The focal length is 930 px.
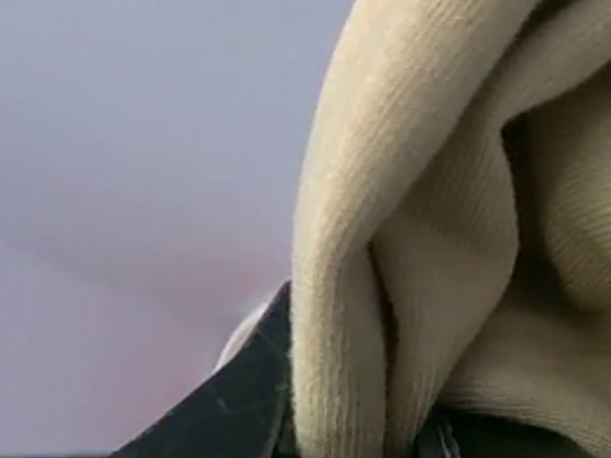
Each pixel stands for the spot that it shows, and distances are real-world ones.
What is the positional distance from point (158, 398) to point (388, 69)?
0.877 meters

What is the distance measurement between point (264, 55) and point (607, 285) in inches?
13.99

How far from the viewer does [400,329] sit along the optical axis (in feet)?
0.298

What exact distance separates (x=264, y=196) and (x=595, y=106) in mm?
513

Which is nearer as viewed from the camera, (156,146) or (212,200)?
(156,146)

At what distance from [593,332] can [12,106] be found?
0.516 m

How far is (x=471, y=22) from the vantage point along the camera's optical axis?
0.076 metres

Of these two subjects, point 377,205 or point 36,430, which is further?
point 36,430

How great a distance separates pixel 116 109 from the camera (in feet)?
1.756

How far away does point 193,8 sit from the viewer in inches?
16.53

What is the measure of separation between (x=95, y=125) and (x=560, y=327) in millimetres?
491

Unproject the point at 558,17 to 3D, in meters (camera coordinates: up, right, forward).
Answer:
(0.020, 0.024, 0.085)

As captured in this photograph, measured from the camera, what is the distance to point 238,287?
0.807 m

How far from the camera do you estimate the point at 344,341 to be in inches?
3.28

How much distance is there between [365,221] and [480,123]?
0.62 inches

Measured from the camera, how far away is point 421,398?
0.308 feet

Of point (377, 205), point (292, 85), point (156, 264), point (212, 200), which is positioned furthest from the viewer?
point (156, 264)

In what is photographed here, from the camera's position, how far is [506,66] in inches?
3.34

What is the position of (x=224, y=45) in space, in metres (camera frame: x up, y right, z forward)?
(0.088, -0.038, 0.443)

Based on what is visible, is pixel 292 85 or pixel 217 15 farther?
pixel 292 85

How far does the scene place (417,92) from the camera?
7.7 centimetres

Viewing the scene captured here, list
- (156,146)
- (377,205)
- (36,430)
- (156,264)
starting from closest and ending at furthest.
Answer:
1. (377,205)
2. (156,146)
3. (156,264)
4. (36,430)

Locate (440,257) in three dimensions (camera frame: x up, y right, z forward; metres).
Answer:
(-0.003, 0.013, 0.091)
